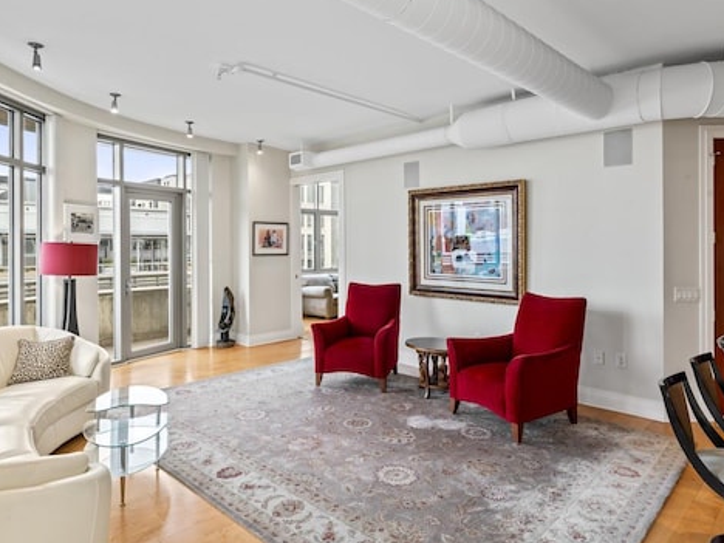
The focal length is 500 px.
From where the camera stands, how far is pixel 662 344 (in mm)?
4054

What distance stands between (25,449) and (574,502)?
2.93m

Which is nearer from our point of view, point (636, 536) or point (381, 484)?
point (636, 536)

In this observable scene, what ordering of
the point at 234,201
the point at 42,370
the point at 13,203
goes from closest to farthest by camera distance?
the point at 42,370 < the point at 13,203 < the point at 234,201

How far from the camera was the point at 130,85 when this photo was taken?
169 inches

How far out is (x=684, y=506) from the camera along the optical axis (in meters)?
2.81

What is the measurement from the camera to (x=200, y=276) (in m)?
6.80

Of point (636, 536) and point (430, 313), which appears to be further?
point (430, 313)

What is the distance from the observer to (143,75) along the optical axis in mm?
4024

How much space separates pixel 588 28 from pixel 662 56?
0.88 metres

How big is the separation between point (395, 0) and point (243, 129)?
4.19 m

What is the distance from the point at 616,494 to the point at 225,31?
3.66 metres

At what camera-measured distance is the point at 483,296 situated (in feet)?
16.7

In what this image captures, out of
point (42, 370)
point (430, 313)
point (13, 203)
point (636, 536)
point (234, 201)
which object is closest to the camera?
point (636, 536)

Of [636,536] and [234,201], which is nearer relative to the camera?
[636,536]

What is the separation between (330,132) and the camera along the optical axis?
20.2 ft

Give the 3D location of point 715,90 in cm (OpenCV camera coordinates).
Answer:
(241, -124, 349)

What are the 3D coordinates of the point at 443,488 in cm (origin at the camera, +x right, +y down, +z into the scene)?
(46, 125, 296)

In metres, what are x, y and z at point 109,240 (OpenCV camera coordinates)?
(-3.03, -0.37, 5.90)

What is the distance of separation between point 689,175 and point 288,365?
428 cm

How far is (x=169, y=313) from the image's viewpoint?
6601mm

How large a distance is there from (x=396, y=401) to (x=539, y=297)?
153cm

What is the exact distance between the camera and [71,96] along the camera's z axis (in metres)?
4.69
